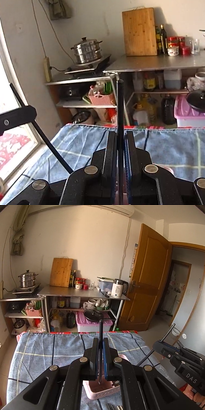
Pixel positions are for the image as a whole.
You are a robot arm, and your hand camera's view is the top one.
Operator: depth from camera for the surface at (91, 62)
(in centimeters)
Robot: I'd say 143.8 centimeters.
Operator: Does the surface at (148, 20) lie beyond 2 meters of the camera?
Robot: Nope
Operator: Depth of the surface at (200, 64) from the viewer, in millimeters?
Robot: 970 millimeters from the camera.
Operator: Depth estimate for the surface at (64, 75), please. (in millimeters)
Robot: It's about 1586 millimeters away.
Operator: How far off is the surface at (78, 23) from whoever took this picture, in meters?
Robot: About 1.665 meters from the camera.
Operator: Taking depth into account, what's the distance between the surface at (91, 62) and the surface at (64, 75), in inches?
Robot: Around 12.6 inches.
